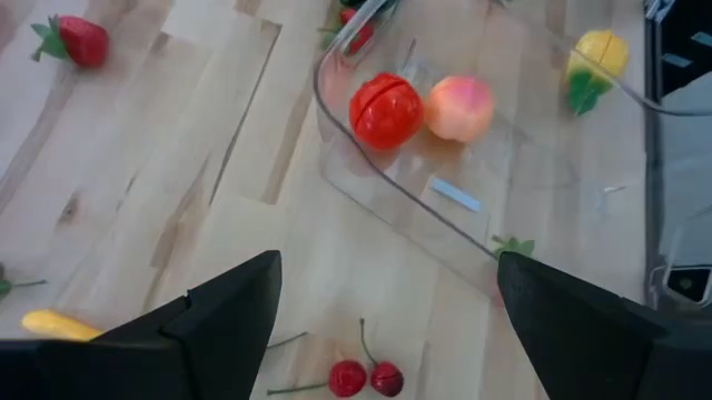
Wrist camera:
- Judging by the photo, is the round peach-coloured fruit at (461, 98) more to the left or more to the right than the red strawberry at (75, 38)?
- right
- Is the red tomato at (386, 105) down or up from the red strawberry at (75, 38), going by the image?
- down
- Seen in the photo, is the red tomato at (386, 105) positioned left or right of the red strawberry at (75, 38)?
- right
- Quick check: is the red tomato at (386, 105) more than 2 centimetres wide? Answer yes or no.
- yes
